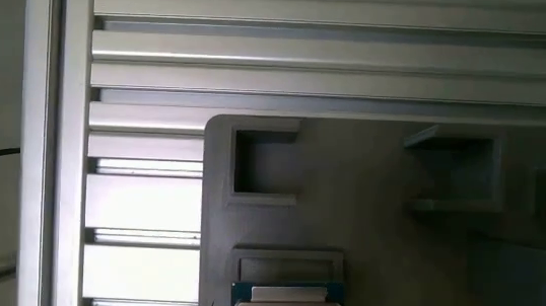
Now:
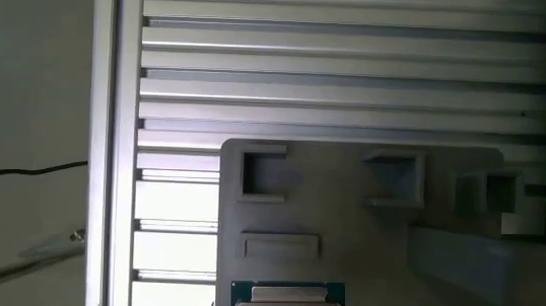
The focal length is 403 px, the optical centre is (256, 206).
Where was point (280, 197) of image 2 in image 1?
[291, 197]
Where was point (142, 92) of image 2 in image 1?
[96, 51]
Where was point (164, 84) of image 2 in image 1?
[128, 39]
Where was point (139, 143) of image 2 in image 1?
[92, 121]
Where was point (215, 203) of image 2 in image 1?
[197, 205]
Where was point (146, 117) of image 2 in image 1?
[102, 85]
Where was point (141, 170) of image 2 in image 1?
[95, 160]
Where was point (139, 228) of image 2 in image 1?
[93, 240]
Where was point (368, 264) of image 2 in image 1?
[413, 293]
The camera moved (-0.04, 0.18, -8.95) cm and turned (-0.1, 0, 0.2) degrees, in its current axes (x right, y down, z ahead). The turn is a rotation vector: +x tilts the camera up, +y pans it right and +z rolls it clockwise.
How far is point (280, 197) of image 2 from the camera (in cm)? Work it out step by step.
Same point in image 1: (291, 197)
Lens distortion: small
Without the rotation = (291, 197) rotated by (0.1, 0, -0.2) degrees = (291, 196)
Disparity in x = 291 - 280 = 11 px
Pixels from centre = 291 - 256 = 35 px
Depth = (focal length * move right - pixels from centre * move ahead) / disparity = (403 * (-0.04) - 35 * (-8.95)) / 11 = (-16.12 - (-313.25)) / 11 = 297.13 / 11 = 27.0 cm
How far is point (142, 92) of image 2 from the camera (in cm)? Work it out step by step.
Same point in image 1: (96, 51)
Lens distortion: small
Without the rotation = (96, 51) rotated by (0.1, 0, -0.2) degrees = (95, 51)
Disparity in x = 95 - 142 = -47 px
Pixels from centre = 95 - 256 = -161 px
Depth = (focal length * move right - pixels from centre * move ahead) / disparity = (403 * (-0.04) - (-161) * (-8.95)) / (-47) = (-16.12 - 1440.95) / (-47) = -1457.07 / (-47) = 31.0 cm
